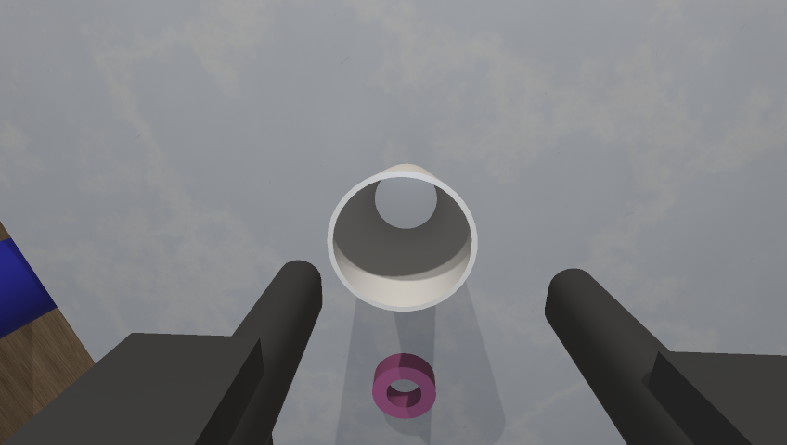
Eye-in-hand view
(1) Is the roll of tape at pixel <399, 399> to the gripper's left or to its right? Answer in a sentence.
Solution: Pretty sure it's left.
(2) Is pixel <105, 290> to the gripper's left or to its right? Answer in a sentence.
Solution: Pretty sure it's left.
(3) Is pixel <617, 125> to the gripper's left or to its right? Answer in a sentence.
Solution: Pretty sure it's right.
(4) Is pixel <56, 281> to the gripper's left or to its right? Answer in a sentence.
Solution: Pretty sure it's left.
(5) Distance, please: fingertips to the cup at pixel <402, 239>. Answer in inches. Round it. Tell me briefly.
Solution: Estimated at 7 in.
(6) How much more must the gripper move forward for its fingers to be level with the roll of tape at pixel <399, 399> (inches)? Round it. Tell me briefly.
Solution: Approx. 7 in.
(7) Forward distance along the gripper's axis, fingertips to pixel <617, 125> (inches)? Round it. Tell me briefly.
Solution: Close to 7 in.
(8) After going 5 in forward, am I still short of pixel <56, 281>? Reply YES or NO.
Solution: YES
